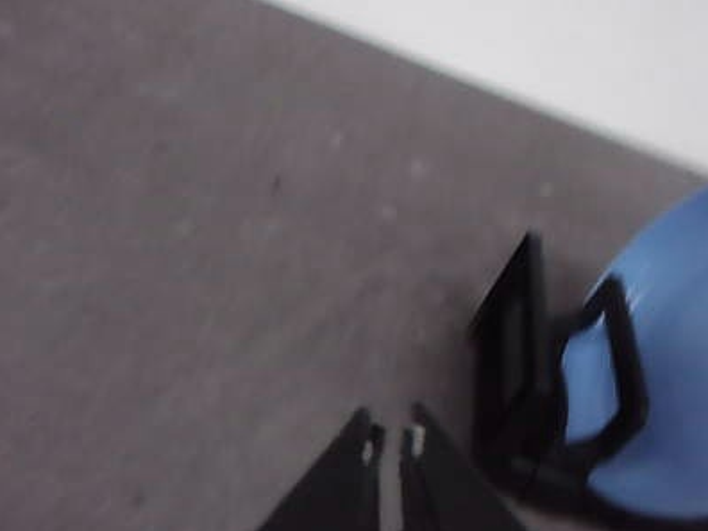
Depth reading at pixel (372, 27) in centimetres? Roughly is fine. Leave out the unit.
75

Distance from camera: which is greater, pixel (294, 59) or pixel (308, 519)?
pixel (294, 59)

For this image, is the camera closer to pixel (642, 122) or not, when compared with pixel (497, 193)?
Nope

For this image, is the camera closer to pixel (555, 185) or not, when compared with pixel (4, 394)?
Nope

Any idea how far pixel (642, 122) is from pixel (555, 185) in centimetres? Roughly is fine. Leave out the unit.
17

